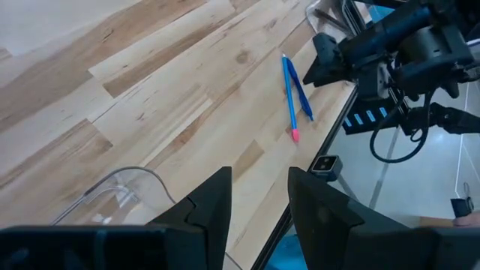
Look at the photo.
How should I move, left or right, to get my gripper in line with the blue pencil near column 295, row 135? With the gripper as reference, the blue pencil near column 295, row 135 sits to the right.
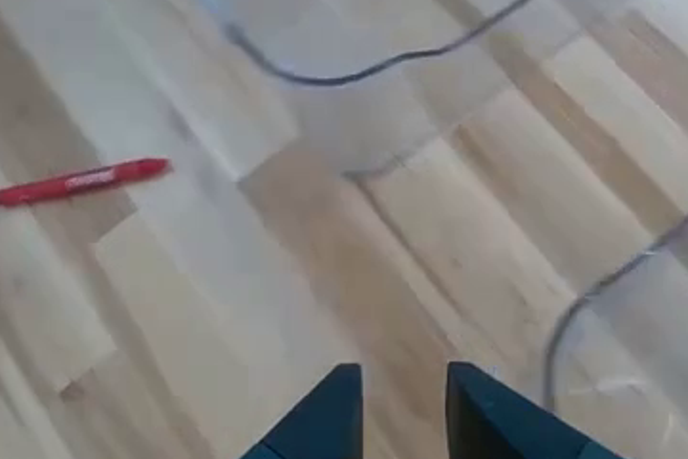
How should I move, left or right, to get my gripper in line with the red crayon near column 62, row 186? With the gripper as reference, the red crayon near column 62, row 186 sits to the left.
